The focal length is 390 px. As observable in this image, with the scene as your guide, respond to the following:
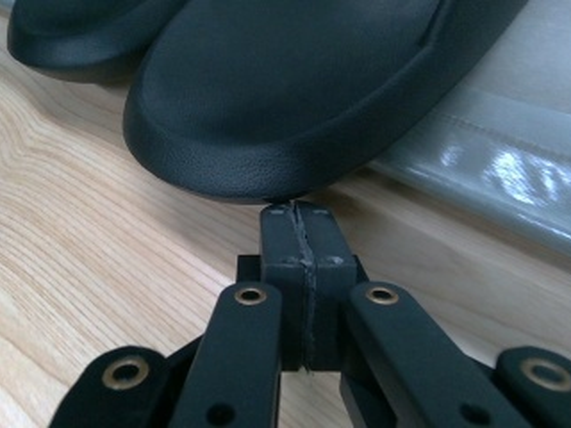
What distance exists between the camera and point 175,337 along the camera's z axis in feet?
0.389

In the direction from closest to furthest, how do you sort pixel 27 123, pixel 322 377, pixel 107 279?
1. pixel 322 377
2. pixel 107 279
3. pixel 27 123

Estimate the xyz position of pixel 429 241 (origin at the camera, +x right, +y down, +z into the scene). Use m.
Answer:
(0.044, 0.008, 0.121)

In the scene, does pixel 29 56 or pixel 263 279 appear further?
pixel 29 56

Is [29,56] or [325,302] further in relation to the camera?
[29,56]

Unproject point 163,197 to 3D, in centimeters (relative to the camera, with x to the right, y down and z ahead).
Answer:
(-4.6, -0.6, 14.3)

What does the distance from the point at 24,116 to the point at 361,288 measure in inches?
7.09

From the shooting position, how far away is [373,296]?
0.242 feet

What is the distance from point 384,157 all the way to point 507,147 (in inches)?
1.48

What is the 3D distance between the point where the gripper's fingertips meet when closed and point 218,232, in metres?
0.032

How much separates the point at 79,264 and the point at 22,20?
9.9 centimetres

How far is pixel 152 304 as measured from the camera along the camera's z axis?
0.125m

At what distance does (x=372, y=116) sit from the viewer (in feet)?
0.340

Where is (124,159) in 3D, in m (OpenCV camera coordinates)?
(-0.066, -0.022, 0.154)

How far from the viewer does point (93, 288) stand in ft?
0.427

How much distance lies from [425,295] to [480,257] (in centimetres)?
2.0

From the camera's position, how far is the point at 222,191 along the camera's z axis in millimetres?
94

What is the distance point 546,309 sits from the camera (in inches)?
4.26

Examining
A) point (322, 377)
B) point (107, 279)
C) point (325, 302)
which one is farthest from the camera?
point (107, 279)

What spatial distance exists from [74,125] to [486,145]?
0.537 ft

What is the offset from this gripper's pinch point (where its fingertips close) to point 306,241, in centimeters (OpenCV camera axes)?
(0.3, -0.2, -2.7)

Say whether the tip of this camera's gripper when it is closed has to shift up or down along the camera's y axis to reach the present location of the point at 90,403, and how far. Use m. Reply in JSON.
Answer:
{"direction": "down", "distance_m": 0.017}

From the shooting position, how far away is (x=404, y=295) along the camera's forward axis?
2.91 inches

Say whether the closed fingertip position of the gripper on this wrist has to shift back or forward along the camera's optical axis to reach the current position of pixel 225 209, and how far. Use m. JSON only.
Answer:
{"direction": "forward", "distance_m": 0.024}

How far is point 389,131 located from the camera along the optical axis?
10.6 cm

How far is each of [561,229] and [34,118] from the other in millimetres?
209

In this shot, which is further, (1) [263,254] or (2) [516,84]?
(2) [516,84]
